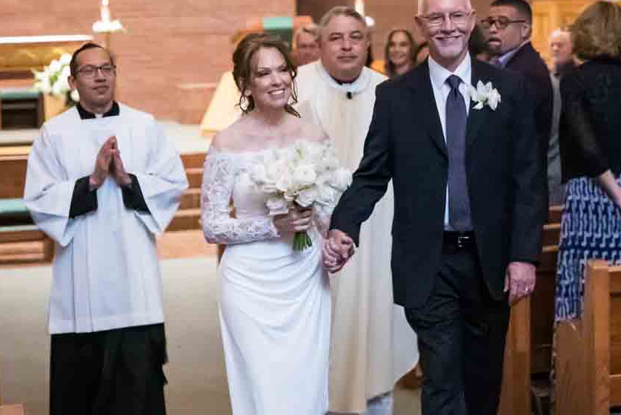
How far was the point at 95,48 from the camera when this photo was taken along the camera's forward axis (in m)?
6.67

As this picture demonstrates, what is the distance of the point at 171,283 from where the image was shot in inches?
463

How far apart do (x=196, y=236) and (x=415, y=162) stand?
8808 mm

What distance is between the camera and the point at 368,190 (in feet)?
18.3

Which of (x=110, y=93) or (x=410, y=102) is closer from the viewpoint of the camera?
(x=410, y=102)

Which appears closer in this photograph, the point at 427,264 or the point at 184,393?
the point at 427,264

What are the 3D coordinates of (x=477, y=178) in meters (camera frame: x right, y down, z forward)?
(0.57, -0.10, 5.48)

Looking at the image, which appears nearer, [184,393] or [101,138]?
[101,138]

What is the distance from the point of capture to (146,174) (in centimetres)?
680

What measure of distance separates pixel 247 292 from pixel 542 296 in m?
2.03

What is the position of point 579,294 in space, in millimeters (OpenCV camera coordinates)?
(1113, 360, 6606)

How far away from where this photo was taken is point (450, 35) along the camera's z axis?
550 cm

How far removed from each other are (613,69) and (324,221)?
1501 mm

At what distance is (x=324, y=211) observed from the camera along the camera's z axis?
5.71 metres

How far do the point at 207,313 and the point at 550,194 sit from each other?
295cm

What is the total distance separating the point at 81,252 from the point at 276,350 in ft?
4.62

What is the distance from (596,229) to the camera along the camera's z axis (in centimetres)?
654

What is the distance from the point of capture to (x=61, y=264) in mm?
6735

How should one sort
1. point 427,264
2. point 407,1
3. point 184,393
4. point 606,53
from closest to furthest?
1. point 427,264
2. point 606,53
3. point 184,393
4. point 407,1

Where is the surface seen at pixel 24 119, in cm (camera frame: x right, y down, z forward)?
(-310, -96, 1775)

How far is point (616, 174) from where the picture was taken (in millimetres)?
6494

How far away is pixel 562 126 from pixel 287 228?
4.79ft

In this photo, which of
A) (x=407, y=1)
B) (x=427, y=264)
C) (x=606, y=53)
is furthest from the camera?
(x=407, y=1)
